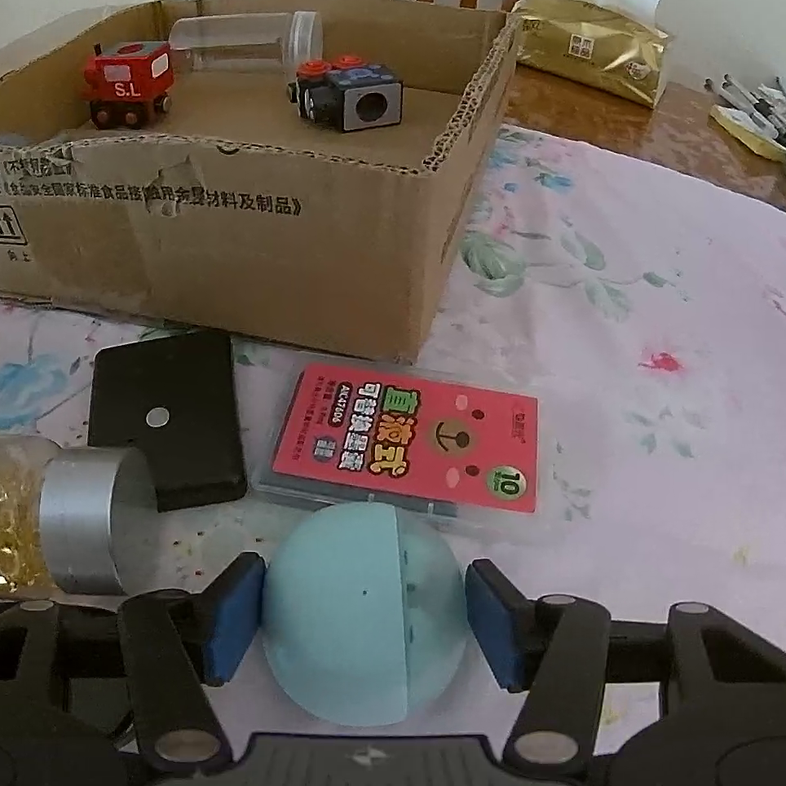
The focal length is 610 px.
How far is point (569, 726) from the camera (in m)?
0.060
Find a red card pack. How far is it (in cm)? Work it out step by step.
Position in the image: (412, 441)
Endpoints: (282, 422), (538, 460)
Size in pixels = sqrt((538 - 282)^2 + (460 - 422)^2) = 259 px
True size ≈ 7.8 cm
Depth = focal length * true size / size in pixels = 610 * 7.8 / 259 = 18.4 cm
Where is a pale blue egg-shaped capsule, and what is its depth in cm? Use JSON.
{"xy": [362, 617], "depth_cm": 12.0}
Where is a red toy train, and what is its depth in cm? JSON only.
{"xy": [128, 83], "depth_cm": 27.5}
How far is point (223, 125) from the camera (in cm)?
30.0
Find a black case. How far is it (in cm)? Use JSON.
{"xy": [165, 426], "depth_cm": 18.3}
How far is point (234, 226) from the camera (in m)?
0.171
